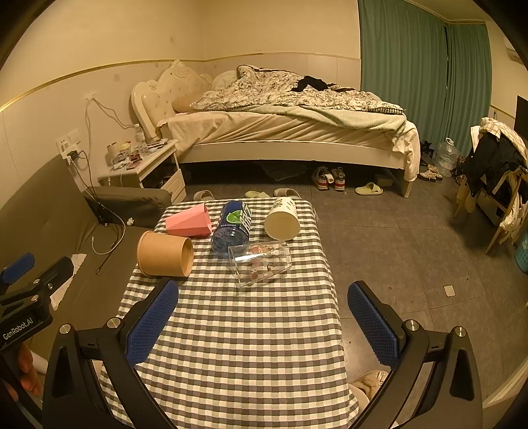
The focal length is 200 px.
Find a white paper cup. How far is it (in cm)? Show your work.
Position in the image: (281, 222)
Edges: (264, 223), (297, 216)
Size in the image = √((297 - 264)² + (223 - 216)²) = 34 px
Real size ≈ 6.7 cm
Depth = focal length · real size / size in the image = 200 · 6.7 / 34 = 39.4 cm
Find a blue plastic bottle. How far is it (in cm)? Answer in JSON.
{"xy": [231, 231], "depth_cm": 36.4}
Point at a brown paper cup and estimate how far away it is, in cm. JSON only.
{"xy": [164, 255], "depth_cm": 31.6}
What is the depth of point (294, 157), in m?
1.329
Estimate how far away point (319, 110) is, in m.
1.127
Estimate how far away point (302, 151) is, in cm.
129.4
